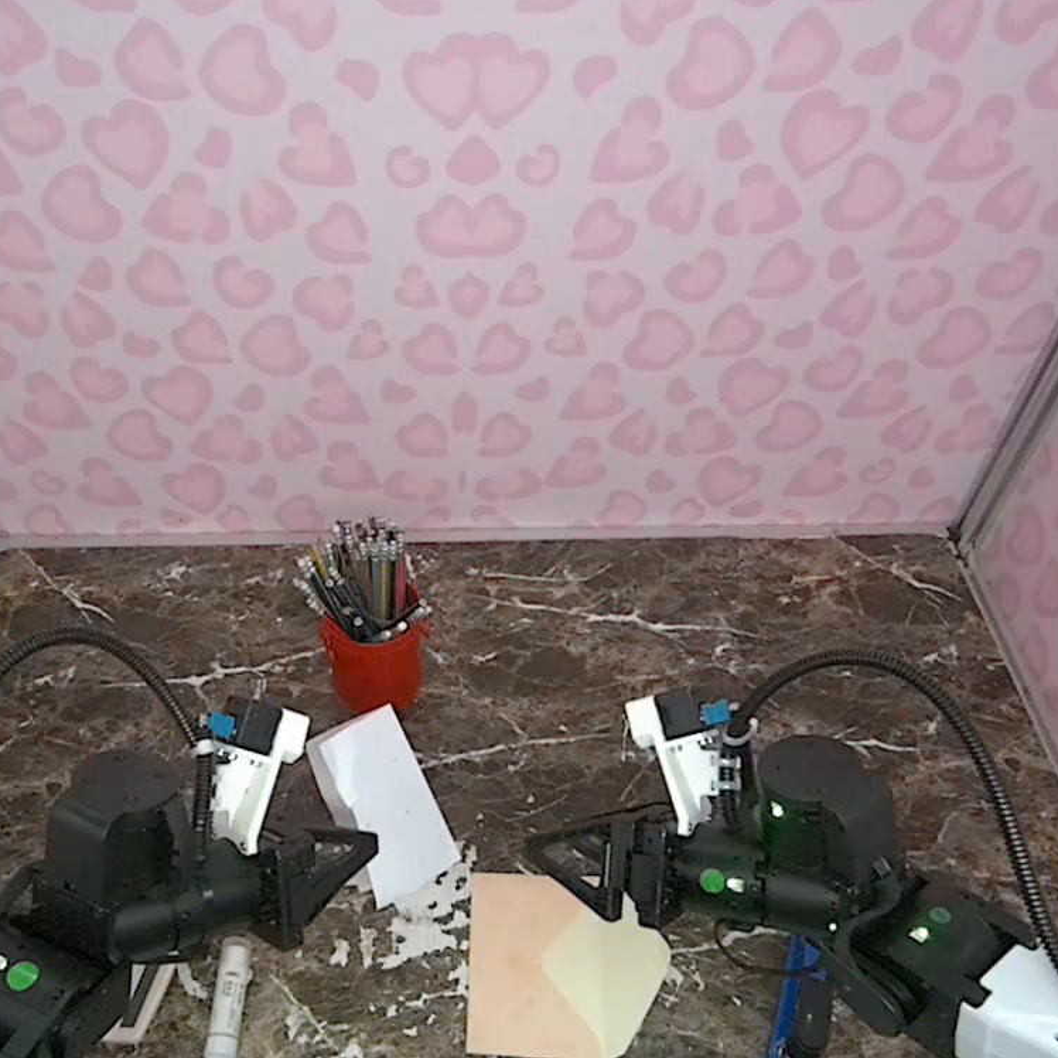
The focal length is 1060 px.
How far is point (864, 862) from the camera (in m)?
0.58
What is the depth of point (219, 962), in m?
0.90
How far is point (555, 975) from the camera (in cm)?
89.6
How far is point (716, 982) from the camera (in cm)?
89.7
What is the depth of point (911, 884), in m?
0.62
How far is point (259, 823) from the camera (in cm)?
63.8
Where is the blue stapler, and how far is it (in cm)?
(780, 1023), 86.9 cm
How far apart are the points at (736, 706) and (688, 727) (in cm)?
3.3
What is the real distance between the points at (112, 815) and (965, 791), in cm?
83.4
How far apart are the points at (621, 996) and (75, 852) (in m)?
0.52
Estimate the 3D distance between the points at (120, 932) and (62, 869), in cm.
5.9
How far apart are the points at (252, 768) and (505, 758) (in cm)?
43.6
